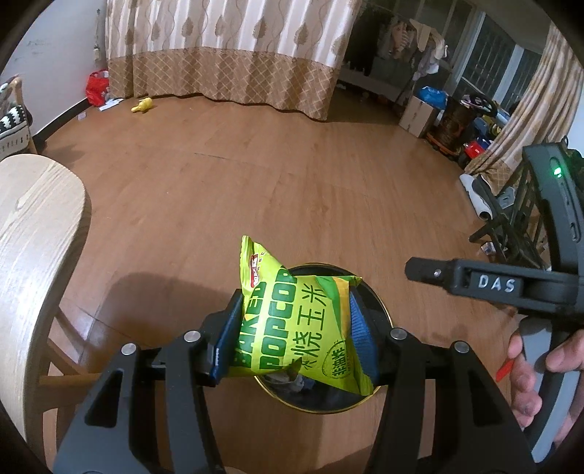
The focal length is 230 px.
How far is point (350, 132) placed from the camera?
4.516 feet

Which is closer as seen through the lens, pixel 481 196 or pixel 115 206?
pixel 115 206

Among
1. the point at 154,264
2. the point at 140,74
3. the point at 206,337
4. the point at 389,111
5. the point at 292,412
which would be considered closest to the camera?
the point at 206,337

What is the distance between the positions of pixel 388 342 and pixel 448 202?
4.815 ft

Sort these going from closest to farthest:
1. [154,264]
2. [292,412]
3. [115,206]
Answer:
[292,412] → [154,264] → [115,206]

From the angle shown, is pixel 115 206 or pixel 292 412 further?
pixel 115 206

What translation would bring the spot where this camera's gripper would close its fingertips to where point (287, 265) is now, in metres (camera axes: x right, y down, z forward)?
(-0.015, 0.048, 0.509)

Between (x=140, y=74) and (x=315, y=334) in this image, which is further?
(x=140, y=74)

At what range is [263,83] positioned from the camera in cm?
122.2

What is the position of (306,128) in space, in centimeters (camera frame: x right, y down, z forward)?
(8.2, -65.2, 124.5)

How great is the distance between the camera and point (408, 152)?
4.804 feet

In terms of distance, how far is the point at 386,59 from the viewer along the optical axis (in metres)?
1.60

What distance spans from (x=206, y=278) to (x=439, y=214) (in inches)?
45.26

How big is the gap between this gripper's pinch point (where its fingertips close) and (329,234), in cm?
63.3

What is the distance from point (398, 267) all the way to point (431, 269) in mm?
664

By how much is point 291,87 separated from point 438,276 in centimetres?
147.1

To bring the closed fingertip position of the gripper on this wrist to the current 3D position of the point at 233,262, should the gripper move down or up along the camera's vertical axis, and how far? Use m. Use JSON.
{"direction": "down", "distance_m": 0.037}

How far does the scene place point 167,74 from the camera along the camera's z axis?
112.2cm

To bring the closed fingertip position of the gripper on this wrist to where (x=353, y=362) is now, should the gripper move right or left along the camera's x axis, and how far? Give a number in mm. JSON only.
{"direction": "right", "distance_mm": 28}

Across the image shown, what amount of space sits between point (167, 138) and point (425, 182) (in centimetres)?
150.4

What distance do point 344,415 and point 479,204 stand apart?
5.455 feet

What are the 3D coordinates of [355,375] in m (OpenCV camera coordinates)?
(0.029, 0.064, 0.087)

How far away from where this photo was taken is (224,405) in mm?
373

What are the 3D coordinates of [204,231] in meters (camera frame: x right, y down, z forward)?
(-0.266, -0.016, 0.643)

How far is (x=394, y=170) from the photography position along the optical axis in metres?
1.19

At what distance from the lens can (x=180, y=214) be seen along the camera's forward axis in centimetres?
66.1

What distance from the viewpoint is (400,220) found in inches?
35.55
